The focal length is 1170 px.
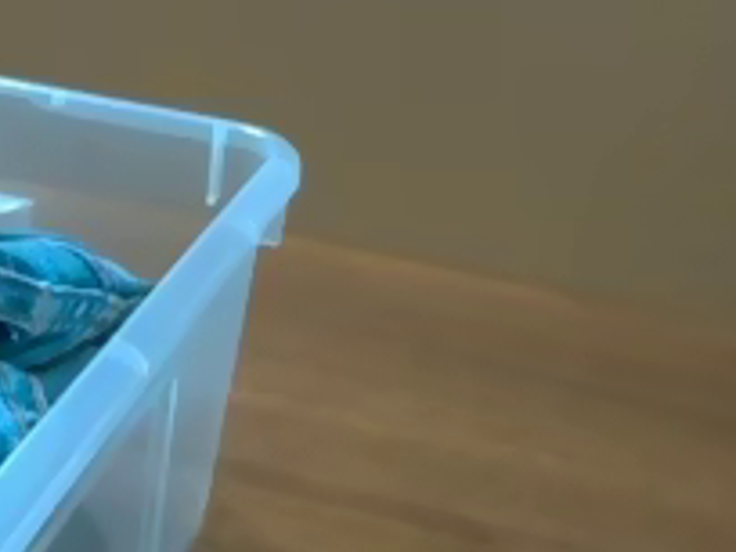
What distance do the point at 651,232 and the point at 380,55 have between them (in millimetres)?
168

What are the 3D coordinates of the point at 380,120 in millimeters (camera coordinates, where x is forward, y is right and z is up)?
(614, 7, 81)

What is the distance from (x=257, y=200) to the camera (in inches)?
12.89

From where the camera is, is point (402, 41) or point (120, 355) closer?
point (120, 355)

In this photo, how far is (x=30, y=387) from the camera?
0.251m

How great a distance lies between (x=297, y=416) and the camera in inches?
19.08

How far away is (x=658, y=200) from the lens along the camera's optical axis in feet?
1.983

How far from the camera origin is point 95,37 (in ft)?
2.050

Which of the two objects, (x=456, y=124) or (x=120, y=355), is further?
(x=456, y=124)

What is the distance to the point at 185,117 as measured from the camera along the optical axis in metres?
0.387

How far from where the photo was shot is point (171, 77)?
626 millimetres

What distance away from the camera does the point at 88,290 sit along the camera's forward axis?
0.279 m

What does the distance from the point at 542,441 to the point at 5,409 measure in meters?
0.297

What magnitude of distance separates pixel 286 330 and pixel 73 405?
12.73 inches

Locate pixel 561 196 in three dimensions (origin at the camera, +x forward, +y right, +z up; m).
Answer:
(0.613, 0.101, 0.042)

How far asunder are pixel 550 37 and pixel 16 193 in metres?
0.291

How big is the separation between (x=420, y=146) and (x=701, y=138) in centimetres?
14.3

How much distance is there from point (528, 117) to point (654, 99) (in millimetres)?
64

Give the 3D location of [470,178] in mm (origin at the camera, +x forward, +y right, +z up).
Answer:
(617, 54, 51)

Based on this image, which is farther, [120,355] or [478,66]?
[478,66]

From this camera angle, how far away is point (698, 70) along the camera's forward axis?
0.575 metres
